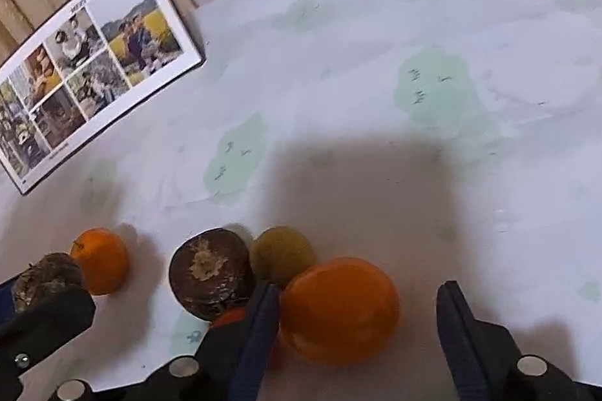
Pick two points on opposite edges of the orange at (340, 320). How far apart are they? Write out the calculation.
True span ≈ 3.3 cm
Edges: (340, 258), (340, 365)
Span in pixels = 365 − 258 = 107 px
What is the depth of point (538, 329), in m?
0.115
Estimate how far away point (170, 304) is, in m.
0.177
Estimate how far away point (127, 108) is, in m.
0.361
